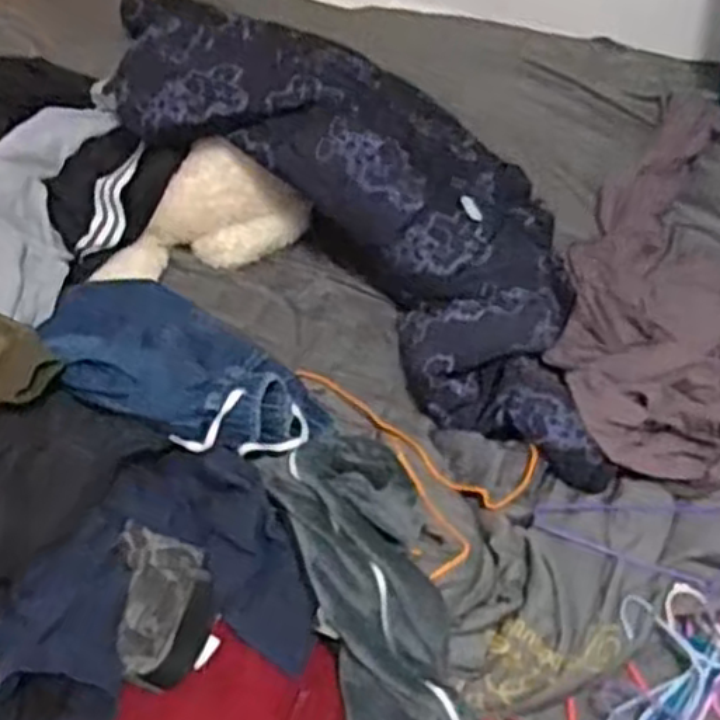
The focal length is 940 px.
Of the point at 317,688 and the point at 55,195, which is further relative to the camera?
the point at 55,195

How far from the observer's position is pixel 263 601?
39.66 inches

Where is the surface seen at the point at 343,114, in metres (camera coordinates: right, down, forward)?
(-0.024, -0.328, 1.284)

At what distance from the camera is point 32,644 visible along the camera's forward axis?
3.213ft

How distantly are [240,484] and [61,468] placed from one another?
0.697 feet

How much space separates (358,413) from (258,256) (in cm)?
35.8

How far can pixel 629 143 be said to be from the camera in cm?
163.4

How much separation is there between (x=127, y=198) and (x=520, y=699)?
869mm

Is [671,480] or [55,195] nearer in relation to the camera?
[671,480]

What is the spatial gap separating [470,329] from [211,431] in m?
0.40

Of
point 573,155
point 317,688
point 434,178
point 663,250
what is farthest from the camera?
point 573,155

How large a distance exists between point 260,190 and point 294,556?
0.62 metres

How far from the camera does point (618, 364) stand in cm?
126.6

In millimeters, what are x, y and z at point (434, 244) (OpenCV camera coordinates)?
(98, -153, 1282)

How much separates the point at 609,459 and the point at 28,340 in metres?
0.72

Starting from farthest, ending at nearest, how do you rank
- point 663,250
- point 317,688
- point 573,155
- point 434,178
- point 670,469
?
point 573,155, point 663,250, point 434,178, point 670,469, point 317,688

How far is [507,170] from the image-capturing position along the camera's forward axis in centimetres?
151.7

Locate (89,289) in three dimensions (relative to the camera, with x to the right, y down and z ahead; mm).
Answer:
(-379, -97, 1301)

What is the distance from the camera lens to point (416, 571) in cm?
100.2

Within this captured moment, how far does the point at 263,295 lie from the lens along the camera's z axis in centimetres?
142.9

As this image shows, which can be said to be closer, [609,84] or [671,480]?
[671,480]

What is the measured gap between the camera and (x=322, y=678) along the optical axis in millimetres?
1014

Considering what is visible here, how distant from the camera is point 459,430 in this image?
1.25m
